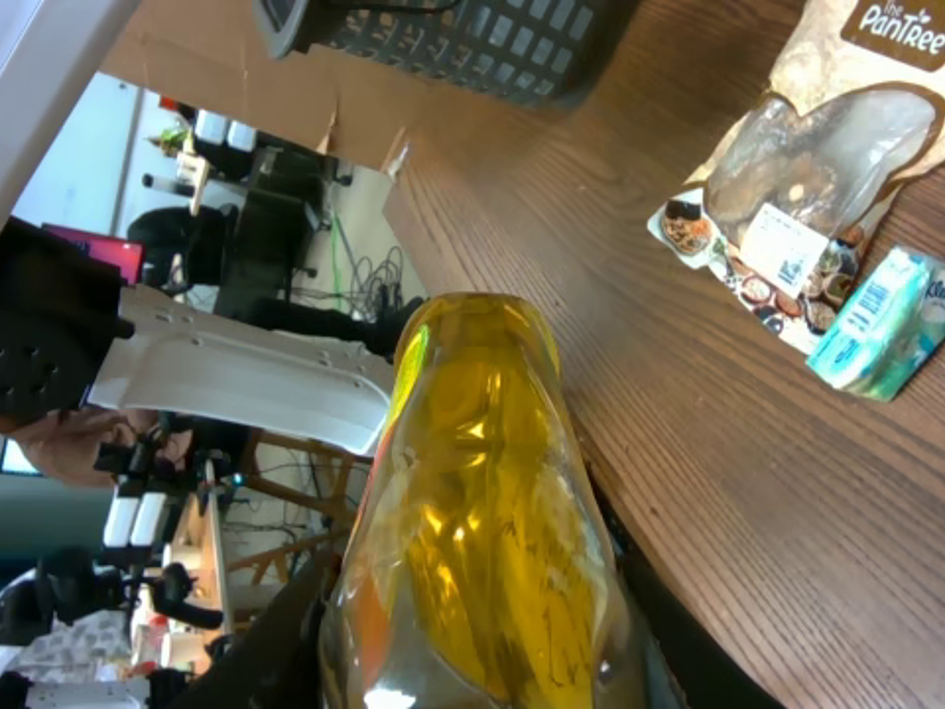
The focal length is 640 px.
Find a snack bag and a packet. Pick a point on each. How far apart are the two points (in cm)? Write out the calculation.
Snack bag: at (900, 71), depth ≈ 35.9 cm
Packet: at (912, 302), depth ≈ 30.1 cm
Gap across the image ≈ 13.9 cm
Depth gap = 35.9 - 30.1 = 5.8 cm
Straight-line distance = √(gap across the image² + depth gap²) = √(13.9² + 5.8²) = 15.1 cm
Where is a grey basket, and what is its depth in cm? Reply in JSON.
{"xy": [506, 48], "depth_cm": 54.9}
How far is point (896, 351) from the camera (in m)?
0.318
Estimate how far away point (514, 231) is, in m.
0.691
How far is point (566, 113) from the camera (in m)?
0.650
